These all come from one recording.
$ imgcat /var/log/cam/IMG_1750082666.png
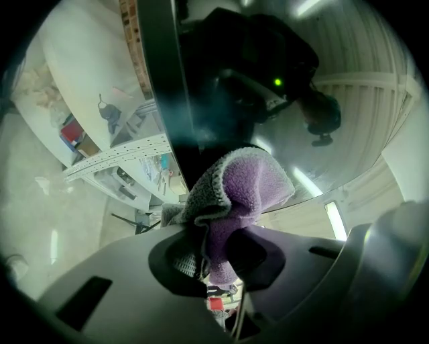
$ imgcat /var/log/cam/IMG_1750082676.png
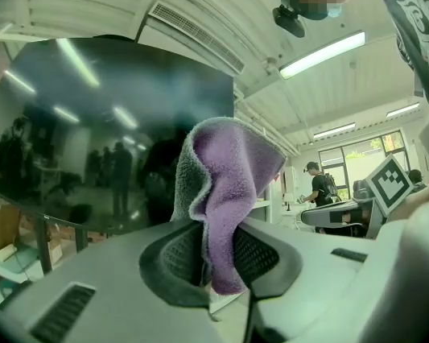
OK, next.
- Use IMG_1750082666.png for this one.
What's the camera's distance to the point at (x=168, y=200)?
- Approximately 104.9 cm.
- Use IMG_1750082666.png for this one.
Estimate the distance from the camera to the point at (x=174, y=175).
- It's 115.2 cm away.
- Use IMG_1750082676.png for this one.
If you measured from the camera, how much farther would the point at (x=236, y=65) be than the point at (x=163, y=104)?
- The gap is 85.5 cm.
